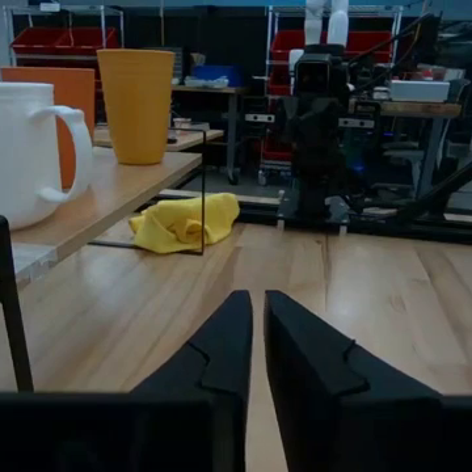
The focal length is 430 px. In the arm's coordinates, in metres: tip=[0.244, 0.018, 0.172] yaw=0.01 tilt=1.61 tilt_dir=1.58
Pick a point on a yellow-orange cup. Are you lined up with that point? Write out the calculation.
Yellow-orange cup: pixel (137, 71)
Going straight down, the gripper lands: below the picture
Error right in the picture ≈ -0.113 m
Error up in the picture ≈ 0.397 m
Picture right, in the arm's axes = (cos(yaw), sin(yaw)) = (cos(0.01), sin(0.01)) = (1.000, 0.010)
Picture up, in the arm's axes = (-sin(yaw), cos(yaw)) = (-0.010, 1.000)
Move = error right * picture right + error up * picture up = -0.113 * (1.000, 0.010) + 0.397 * (-0.010, 1.000) = (-0.117, 0.396) m
New position = tip + move = (0.244, 0.018) + (-0.117, 0.396) = (0.127, 0.414) m
Length of the move = sqrt((-0.117)^2 + 0.396^2) = 0.413 m
Lined up (within 0.02 m)? 0.413 >= 0.02, so no
